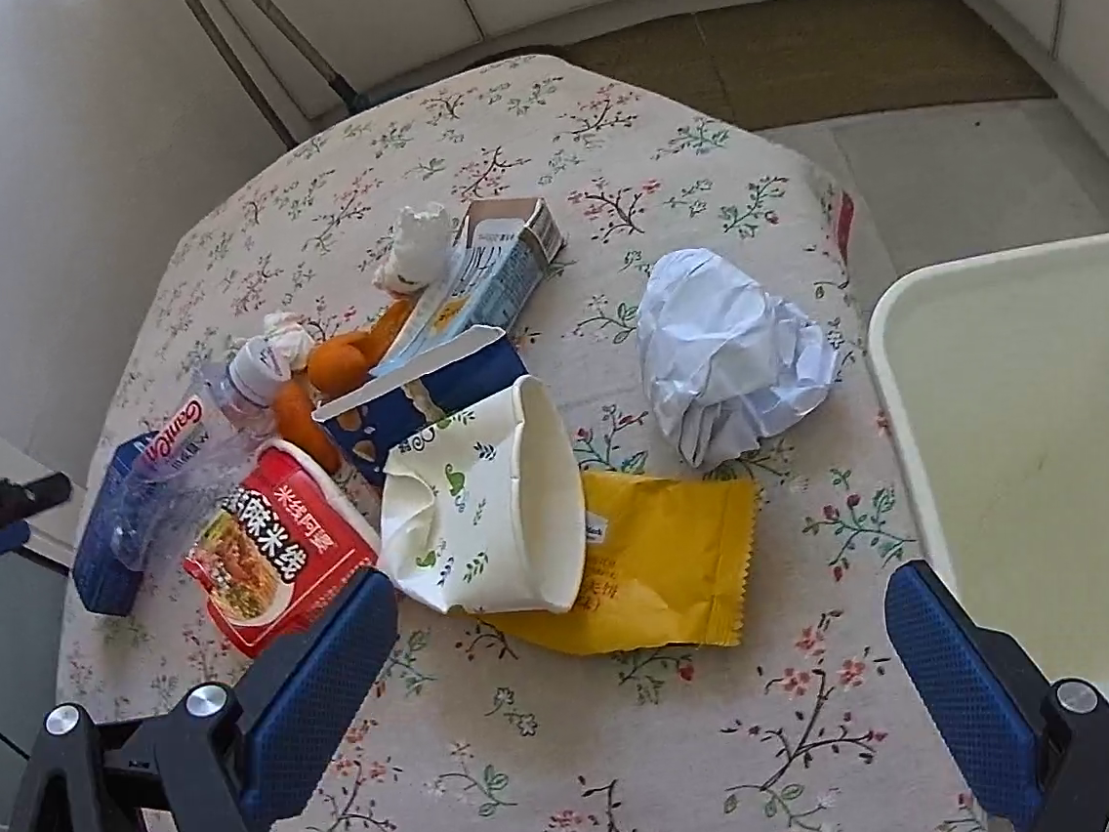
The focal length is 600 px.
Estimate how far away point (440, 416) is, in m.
0.242
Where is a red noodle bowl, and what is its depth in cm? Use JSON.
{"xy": [287, 546], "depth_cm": 23.4}
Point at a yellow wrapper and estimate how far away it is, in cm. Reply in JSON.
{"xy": [663, 570], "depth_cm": 21.6}
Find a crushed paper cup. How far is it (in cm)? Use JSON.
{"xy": [497, 512], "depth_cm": 20.0}
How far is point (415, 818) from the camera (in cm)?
20.5
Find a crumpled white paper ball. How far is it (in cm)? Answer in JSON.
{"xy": [726, 365], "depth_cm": 19.8}
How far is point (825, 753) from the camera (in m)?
0.181
